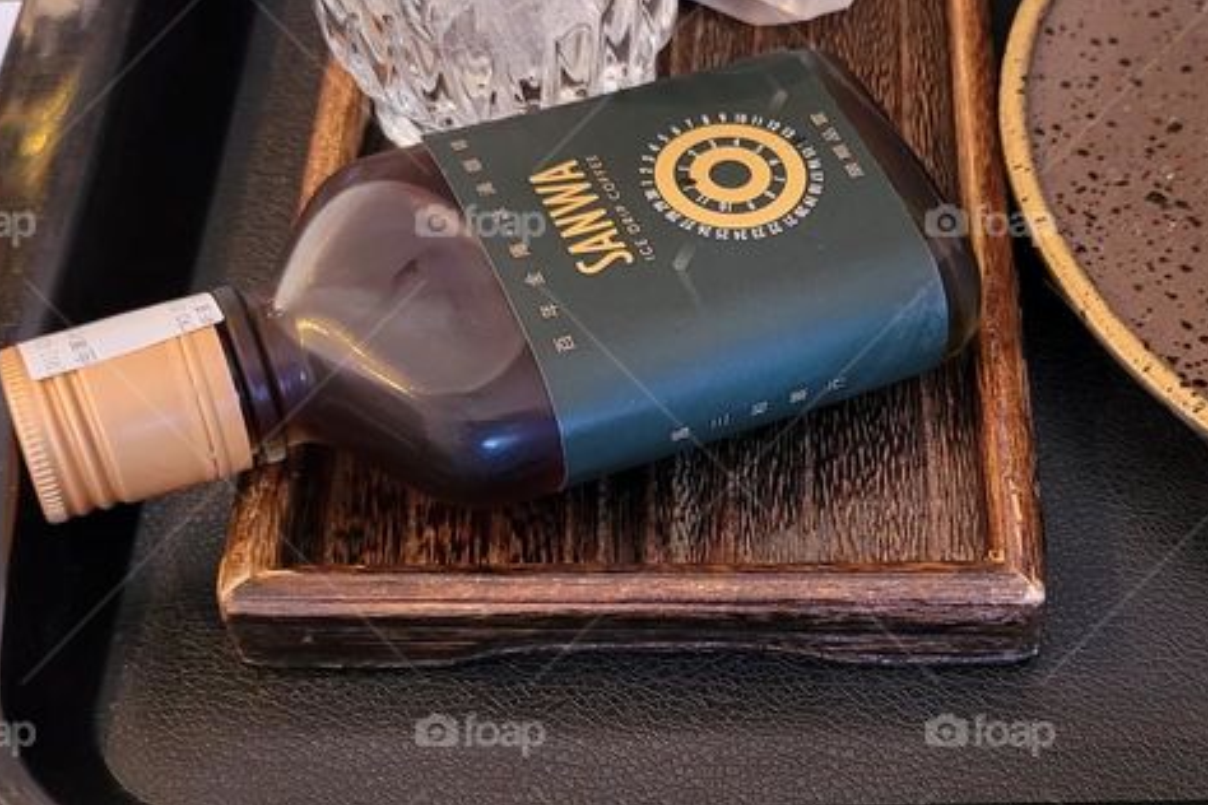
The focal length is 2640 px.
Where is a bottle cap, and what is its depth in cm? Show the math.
Position in the image: (128, 424)
Edges: (16, 439), (243, 406)
Size in the image = √((243 − 16)² + (439 − 406)²) = 229 px
True size ≈ 3.7 cm
Depth = focal length × true size ÷ size in the image = 2640 × 3.7 ÷ 229 = 42.7 cm
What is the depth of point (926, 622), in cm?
45.0
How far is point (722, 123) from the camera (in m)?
0.469
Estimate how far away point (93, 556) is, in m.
0.462
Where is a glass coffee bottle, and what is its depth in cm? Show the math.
Position in the image: (533, 304)
Edges: (21, 426), (946, 205)
Size in the image = √((946 − 21)² + (426 − 205)²) = 951 px
True size ≈ 16.1 cm
Depth = focal length × true size ÷ size in the image = 2640 × 16.1 ÷ 951 = 44.7 cm
